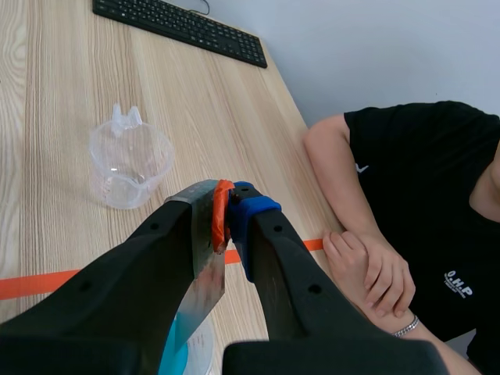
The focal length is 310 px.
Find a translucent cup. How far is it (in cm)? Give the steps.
Pixel: (130, 152)
Endpoints: (96, 192), (153, 126)
Apparent size = sqrt((153 - 96)^2 + (192 - 126)^2) = 87 px
Real size: about 10.8 cm
Distance from the camera = focal length * real size / apparent size = 310 * 10.8 / 87 = 38.5 cm
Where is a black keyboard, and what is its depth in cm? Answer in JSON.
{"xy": [155, 16], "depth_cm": 65.8}
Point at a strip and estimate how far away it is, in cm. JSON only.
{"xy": [37, 284], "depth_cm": 30.8}
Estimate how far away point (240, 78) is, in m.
0.72
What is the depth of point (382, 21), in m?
0.74
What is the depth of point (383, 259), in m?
0.48
